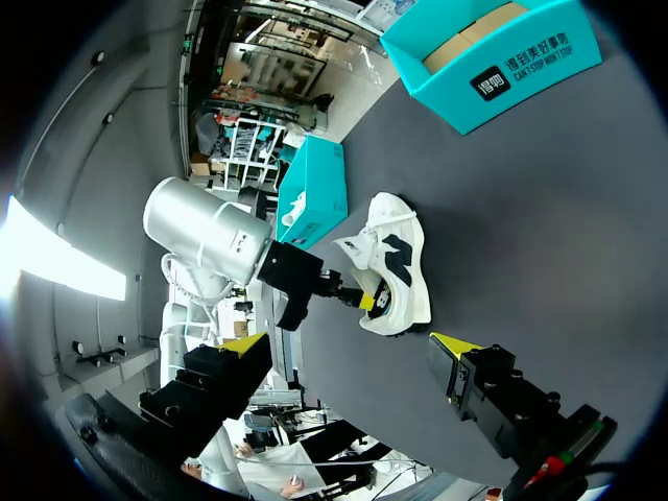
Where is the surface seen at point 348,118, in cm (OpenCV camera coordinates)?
(-3.2, -181.5, 247.1)

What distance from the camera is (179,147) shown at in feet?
10.202

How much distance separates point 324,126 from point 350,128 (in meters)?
0.843

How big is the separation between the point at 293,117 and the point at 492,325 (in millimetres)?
3531

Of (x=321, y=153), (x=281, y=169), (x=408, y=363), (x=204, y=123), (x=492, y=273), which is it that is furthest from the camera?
(x=204, y=123)

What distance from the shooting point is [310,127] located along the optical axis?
289.3 centimetres

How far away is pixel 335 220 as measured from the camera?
68.5 cm

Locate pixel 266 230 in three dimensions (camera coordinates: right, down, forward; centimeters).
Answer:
(-11.1, -3.5, 27.4)

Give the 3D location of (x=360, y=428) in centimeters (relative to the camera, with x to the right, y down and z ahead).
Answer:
(3.0, 51.9, 51.5)

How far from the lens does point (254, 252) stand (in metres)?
0.253

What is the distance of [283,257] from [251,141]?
3.798 metres

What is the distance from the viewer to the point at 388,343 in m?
0.463

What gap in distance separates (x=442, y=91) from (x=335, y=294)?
345 millimetres

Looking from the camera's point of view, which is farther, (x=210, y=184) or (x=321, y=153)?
(x=210, y=184)

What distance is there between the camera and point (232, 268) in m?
0.249

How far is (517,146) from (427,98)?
0.157 m

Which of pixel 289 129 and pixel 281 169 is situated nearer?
pixel 281 169

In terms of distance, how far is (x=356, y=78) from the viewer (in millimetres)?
2376

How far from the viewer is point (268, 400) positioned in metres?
1.858

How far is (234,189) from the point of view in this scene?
4.527 metres

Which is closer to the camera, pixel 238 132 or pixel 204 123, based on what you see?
pixel 204 123

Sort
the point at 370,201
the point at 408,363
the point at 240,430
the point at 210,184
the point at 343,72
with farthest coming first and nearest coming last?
1. the point at 210,184
2. the point at 240,430
3. the point at 343,72
4. the point at 370,201
5. the point at 408,363

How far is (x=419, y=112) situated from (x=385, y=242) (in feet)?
1.073
